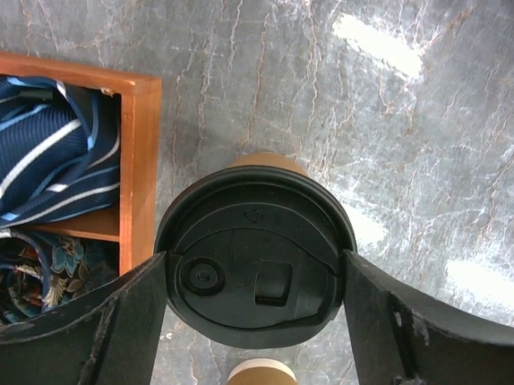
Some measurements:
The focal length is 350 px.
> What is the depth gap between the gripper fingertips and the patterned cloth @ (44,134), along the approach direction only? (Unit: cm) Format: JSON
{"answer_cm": 5.4}
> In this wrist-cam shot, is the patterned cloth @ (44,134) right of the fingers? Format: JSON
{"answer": false}
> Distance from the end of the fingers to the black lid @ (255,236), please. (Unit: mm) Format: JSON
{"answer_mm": 17}
